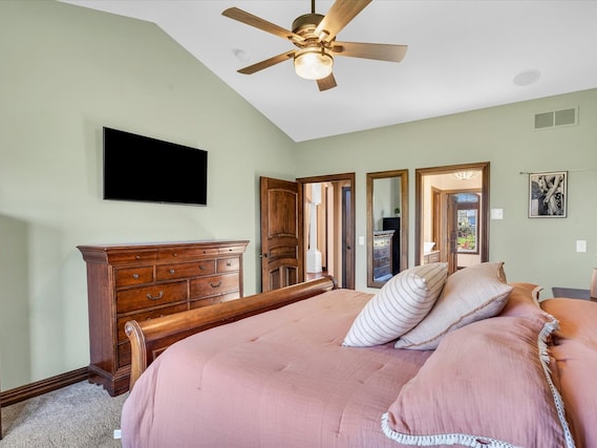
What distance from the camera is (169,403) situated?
4.34 ft

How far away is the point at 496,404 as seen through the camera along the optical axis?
2.43 ft

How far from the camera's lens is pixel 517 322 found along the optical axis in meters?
1.14

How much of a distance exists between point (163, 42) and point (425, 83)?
2.86 m

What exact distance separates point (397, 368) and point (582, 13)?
121 inches

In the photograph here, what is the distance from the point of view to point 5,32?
2.53 m

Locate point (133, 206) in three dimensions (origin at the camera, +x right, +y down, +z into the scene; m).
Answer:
(-1.64, -0.18, 3.31)

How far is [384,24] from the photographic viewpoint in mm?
2791

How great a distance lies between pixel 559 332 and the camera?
45.9 inches

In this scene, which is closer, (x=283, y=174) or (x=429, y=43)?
(x=429, y=43)

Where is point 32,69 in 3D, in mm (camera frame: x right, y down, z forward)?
(-2098, -1218, 2644)

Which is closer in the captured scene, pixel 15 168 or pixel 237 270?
pixel 15 168

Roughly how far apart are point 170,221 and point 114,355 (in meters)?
1.46

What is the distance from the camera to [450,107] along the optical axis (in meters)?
3.81

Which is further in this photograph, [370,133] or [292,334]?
[370,133]

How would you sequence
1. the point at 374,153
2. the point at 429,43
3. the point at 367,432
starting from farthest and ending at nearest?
1. the point at 374,153
2. the point at 429,43
3. the point at 367,432

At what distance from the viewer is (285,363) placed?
1238 millimetres

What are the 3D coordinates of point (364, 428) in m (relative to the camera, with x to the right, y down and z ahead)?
(0.18, 0.56, 0.88)

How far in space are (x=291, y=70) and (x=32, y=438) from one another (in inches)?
149

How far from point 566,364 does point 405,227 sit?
3.45m

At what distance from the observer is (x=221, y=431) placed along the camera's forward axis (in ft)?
3.77

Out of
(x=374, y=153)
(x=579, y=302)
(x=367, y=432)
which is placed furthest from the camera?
(x=374, y=153)

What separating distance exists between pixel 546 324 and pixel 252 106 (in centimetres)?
427
